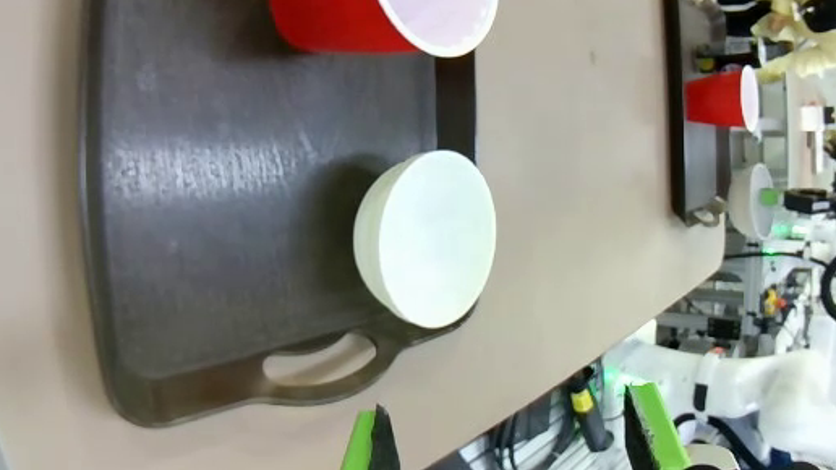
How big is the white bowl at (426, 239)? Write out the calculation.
Actual span: about 11.2 cm
Edges: (424, 153), (424, 328)
Span in pixels = 328 - 153 = 175 px
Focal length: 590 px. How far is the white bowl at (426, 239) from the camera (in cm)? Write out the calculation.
Depth = focal length * actual span / span in pixels = 590 * 11.2 / 175 = 37.8 cm
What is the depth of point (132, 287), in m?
0.279
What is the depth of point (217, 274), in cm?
32.5
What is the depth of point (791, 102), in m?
2.039
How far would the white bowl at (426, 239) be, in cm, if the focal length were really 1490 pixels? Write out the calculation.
Depth = focal length * actual span / span in pixels = 1490 * 11.2 / 175 = 95.4 cm
